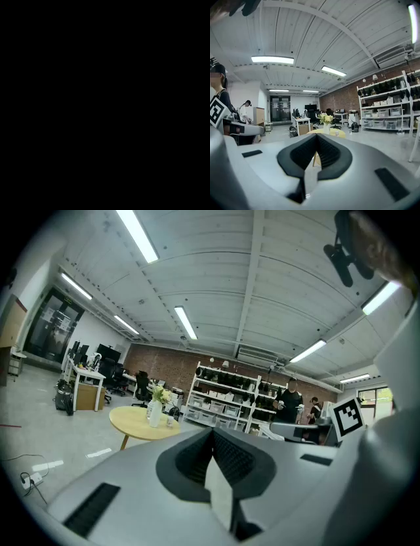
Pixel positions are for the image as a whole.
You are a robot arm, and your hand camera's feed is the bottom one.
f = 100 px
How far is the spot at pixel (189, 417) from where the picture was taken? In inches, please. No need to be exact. 114 inches.
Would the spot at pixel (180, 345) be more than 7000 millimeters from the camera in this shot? Nope.
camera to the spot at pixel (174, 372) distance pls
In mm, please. 3950 millimeters.
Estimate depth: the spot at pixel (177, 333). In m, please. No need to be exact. 3.15 meters.
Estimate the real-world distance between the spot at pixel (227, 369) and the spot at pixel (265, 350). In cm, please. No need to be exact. 152 centimeters.
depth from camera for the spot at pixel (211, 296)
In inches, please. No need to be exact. 64 inches.
